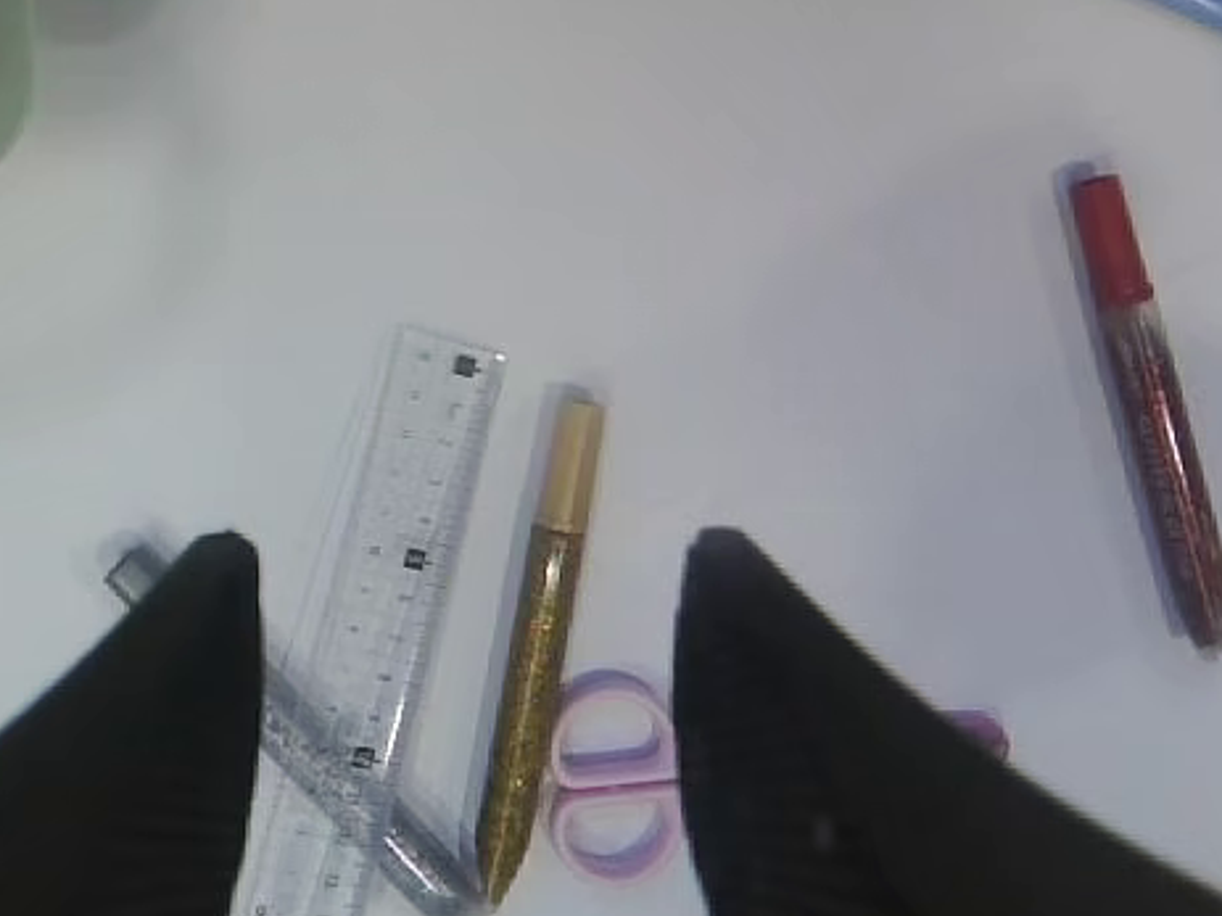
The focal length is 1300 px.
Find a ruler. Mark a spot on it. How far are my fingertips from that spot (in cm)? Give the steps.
Where the fingertips would meet: at (473, 620), depth ≈ 12.0 cm
Ruler: at (360, 653), depth ≈ 33.2 cm
Forward = object depth − fingertip depth = 33.2 − 12.0 = 21.2 cm
Right of the fingertips ≈ -2.5 cm
Down from the fingertips ≈ 6.4 cm
Distance = √(forward² + right² + down²) = √(21.2² + (-2.5)² + 6.4²) = 22.3 cm
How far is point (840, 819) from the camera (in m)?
0.08
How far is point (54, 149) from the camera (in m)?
0.32
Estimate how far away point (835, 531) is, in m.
0.34
